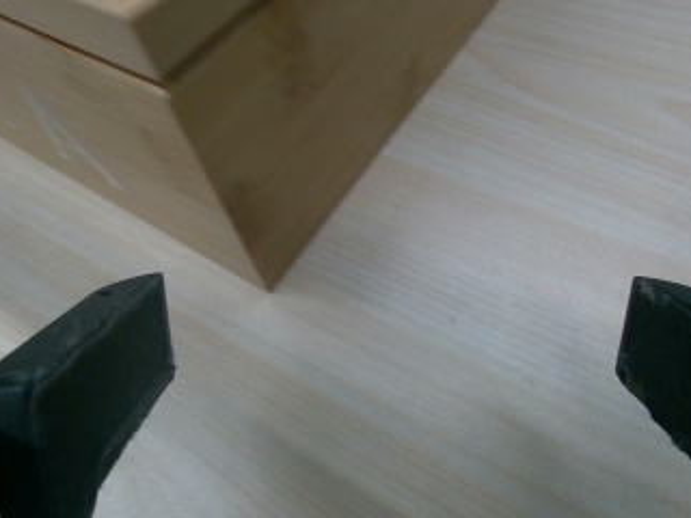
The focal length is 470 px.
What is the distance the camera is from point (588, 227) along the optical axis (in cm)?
14.2

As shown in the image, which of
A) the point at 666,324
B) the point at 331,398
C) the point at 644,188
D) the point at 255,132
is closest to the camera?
the point at 666,324

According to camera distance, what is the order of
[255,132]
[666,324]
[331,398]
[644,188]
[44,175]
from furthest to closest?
[44,175]
[644,188]
[331,398]
[255,132]
[666,324]

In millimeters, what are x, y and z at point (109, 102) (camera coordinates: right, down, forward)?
(-47, -31, 93)

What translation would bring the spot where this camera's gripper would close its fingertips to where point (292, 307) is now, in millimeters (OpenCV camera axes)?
(-26, 8, 26)

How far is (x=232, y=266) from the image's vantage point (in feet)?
0.453

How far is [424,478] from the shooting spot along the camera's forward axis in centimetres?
11.2

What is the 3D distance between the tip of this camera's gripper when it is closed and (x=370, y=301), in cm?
2.5

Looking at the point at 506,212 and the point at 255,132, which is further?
the point at 506,212

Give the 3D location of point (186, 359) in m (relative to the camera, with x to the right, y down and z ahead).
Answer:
(-0.045, 0.028, 0.133)

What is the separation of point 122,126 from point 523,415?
11.5 centimetres

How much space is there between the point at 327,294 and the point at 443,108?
0.085 metres

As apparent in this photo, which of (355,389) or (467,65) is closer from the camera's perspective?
(355,389)

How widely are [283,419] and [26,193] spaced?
130mm

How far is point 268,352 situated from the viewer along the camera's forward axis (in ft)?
0.431

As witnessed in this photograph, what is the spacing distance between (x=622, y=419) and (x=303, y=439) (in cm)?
7.9

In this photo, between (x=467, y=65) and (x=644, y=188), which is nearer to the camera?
(x=644, y=188)

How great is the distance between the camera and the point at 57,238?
0.523 feet

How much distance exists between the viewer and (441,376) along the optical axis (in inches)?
4.86

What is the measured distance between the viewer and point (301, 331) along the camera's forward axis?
0.439ft

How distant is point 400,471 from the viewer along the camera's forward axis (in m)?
0.113

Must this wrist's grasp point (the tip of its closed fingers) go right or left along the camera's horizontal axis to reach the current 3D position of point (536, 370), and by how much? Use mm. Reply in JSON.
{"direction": "right", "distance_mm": 40}

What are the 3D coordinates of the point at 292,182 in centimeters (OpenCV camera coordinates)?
(-1.4, -2.0, 12.3)

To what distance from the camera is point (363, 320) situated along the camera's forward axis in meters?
0.134

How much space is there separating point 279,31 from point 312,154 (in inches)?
1.47

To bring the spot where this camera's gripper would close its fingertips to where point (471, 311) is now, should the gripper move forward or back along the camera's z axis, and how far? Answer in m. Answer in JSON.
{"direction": "forward", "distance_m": 0.020}

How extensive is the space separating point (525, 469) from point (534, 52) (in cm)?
15.4
